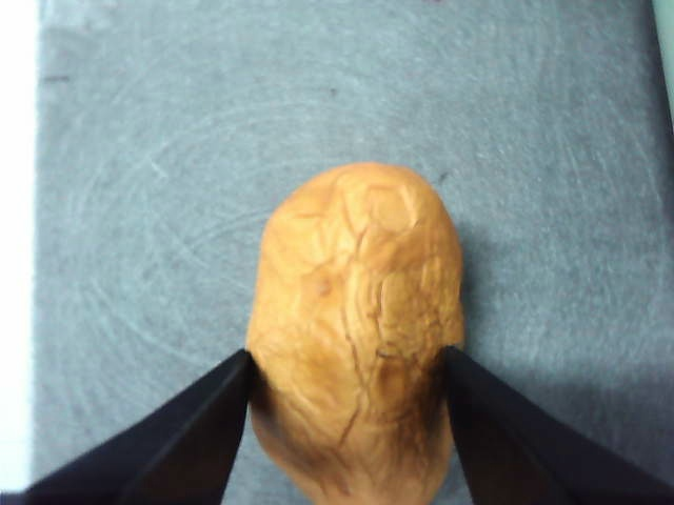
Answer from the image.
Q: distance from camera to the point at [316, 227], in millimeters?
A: Close to 111 millimeters.
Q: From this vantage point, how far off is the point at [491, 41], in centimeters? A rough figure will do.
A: Around 17 centimeters.
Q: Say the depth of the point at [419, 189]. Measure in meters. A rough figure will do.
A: Maybe 0.12 meters.
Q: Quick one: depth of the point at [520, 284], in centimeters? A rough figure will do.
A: Estimated at 16 centimeters.
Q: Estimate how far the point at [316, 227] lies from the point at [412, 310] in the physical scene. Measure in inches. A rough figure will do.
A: About 1 inch.
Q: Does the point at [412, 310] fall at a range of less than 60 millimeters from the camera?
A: nope
